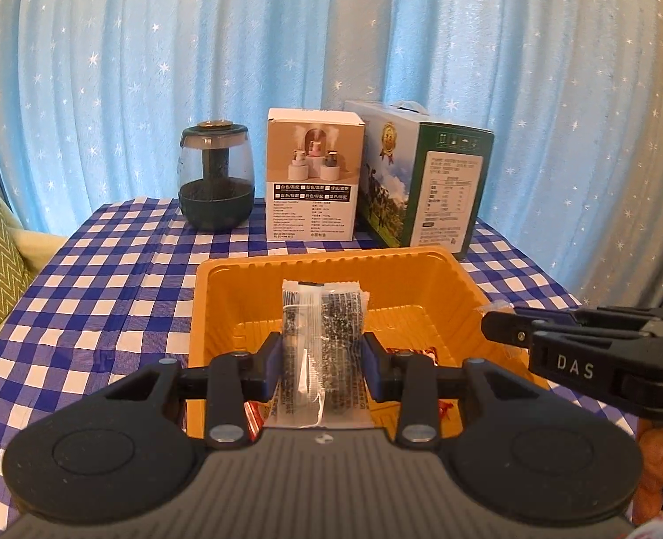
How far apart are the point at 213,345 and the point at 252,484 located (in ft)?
0.721

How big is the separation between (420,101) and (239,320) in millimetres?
604

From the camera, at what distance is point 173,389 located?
0.077 meters

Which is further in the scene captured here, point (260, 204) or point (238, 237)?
point (260, 204)

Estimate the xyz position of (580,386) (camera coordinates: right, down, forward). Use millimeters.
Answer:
(99, 48, 97)

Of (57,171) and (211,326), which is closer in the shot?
(211,326)

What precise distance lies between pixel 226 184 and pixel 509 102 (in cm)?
68.1

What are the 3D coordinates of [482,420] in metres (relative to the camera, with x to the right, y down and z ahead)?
(0.033, 0.033, 0.061)

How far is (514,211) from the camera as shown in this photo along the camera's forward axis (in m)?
0.773

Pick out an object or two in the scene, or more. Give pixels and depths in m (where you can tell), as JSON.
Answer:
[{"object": "dark glass jar", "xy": [215, 175]}, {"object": "white product box", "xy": [312, 175], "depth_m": 0.446}, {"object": "orange plastic tray", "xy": [420, 263], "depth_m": 0.362}, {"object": "green carton", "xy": [425, 179], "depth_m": 0.392}]

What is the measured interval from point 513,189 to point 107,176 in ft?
3.654

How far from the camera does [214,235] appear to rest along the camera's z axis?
1.606 ft

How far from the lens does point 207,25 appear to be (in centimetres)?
54.3

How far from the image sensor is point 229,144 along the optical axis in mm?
453

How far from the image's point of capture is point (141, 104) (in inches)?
25.69

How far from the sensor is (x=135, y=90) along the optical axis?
0.627 meters

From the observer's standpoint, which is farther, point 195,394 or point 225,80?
point 225,80

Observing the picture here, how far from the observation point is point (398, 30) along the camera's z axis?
0.584 m
